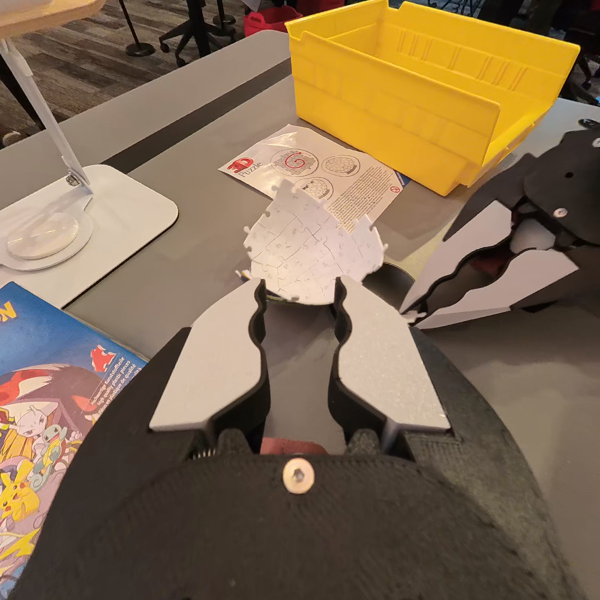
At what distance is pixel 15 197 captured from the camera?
302 millimetres

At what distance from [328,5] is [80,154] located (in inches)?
130.64

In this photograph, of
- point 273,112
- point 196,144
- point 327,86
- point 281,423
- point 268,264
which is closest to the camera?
point 281,423

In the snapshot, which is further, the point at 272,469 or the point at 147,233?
the point at 147,233

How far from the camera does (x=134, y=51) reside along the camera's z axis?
7.318 feet

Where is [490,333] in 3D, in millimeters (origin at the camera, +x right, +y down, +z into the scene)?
(169, 30, 225)

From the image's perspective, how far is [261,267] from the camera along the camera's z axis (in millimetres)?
235

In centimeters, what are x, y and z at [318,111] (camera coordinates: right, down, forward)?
(2.7, -27.0, 36.4)

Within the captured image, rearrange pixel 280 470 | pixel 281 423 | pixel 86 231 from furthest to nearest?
1. pixel 86 231
2. pixel 281 423
3. pixel 280 470

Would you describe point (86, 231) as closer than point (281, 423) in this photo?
No

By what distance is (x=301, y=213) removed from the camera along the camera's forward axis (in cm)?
24.4

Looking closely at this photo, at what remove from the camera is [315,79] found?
0.335 meters

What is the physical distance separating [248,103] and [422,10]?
28.3cm

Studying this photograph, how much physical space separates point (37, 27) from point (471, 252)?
330 mm

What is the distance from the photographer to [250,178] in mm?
324

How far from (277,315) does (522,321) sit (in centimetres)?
22.3

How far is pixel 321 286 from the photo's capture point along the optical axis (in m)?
0.230

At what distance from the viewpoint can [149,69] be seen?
2.127 m

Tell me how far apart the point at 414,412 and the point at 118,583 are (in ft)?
0.207

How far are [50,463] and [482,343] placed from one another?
0.997ft

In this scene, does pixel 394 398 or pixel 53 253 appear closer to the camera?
pixel 394 398

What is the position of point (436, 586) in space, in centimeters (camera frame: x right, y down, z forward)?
(2.0, 4.2, 3.7)

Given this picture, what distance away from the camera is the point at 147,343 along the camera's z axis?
215 mm
